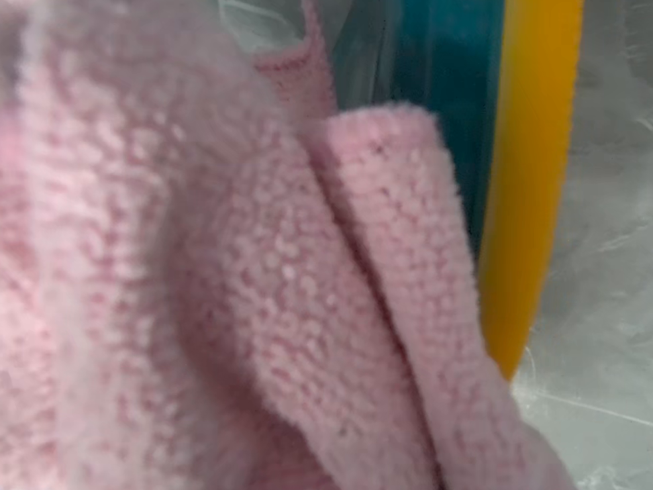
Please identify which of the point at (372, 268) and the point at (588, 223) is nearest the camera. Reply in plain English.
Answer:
The point at (372, 268) is nearer.
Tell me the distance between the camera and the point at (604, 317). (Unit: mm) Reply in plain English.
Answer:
About 153 mm from the camera.
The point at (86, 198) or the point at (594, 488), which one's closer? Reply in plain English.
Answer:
The point at (86, 198) is closer to the camera.
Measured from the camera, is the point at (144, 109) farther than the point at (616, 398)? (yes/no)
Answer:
No.
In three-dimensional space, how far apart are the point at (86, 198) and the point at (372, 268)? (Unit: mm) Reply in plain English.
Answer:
37 mm or so.
